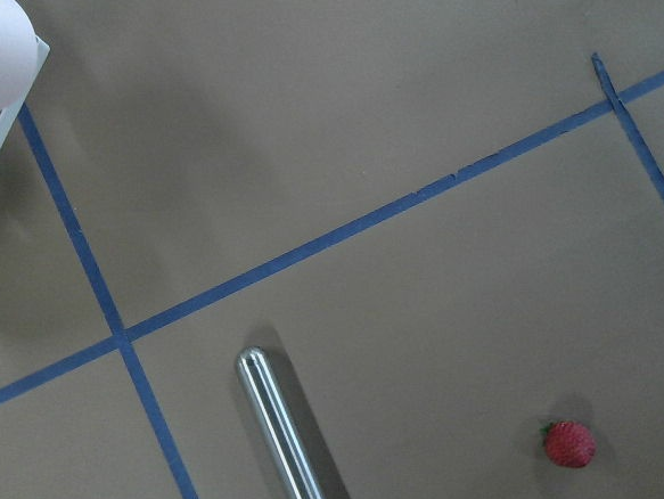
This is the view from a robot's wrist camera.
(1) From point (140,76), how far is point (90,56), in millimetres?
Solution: About 41 mm, straight-line.
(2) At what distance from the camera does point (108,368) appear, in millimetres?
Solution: 373 mm from the camera.
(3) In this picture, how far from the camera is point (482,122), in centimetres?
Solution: Around 39.6 cm.
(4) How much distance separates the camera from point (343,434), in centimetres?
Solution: Looks like 37.1 cm.
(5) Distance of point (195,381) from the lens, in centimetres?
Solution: Around 37.3 cm.
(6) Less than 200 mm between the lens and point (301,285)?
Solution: No.
